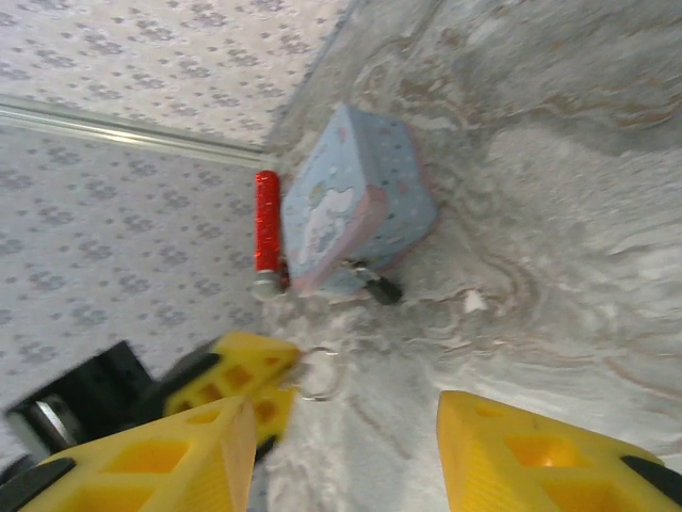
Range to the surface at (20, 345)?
64.3 centimetres
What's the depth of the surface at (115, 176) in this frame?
78.1 centimetres
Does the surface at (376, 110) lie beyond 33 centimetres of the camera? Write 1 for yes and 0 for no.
1
